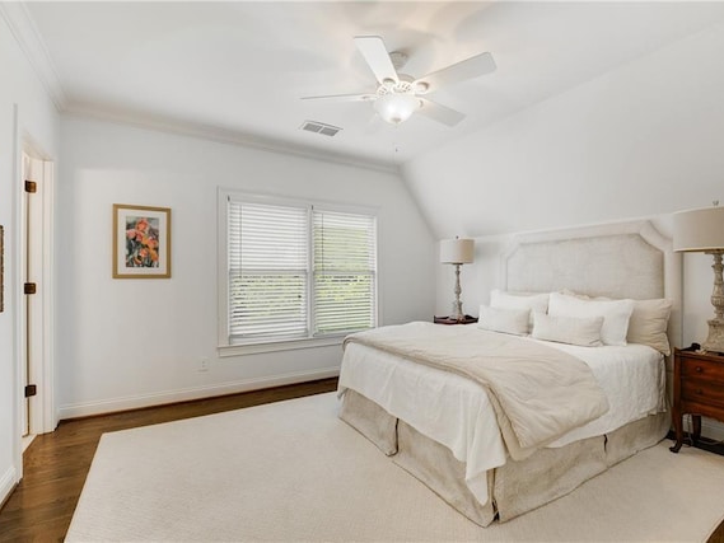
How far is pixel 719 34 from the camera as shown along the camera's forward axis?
7.38 ft

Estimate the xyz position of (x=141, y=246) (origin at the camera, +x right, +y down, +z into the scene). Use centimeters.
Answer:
(-211, -25, 353)

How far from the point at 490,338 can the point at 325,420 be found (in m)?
1.58

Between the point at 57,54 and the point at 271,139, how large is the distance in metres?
1.92

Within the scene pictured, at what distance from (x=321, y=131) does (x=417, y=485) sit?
3.29 m

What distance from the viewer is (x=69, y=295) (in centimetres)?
325

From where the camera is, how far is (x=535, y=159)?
144 inches

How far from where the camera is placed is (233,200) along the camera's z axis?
4.03m

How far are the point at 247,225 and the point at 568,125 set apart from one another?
3256 mm

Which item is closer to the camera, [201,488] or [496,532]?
[496,532]

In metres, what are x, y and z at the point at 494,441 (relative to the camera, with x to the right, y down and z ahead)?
(0.66, 0.85, 1.87)

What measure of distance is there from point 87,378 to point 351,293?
291 cm

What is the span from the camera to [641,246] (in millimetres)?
3281

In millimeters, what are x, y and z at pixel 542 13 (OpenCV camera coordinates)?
(1018, -1458, 2125)

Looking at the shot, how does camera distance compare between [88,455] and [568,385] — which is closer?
[568,385]

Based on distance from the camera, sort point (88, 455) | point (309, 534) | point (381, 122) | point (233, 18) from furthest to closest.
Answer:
point (381, 122) > point (88, 455) > point (233, 18) > point (309, 534)

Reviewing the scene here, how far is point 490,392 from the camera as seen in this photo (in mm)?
1931

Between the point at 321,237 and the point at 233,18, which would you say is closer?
the point at 233,18

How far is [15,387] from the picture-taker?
225 centimetres

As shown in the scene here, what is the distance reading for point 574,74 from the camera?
2.77 meters

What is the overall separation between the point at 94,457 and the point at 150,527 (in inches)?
42.8

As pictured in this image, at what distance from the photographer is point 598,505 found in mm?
2053

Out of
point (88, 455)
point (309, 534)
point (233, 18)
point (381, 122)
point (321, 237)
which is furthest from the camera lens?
point (321, 237)
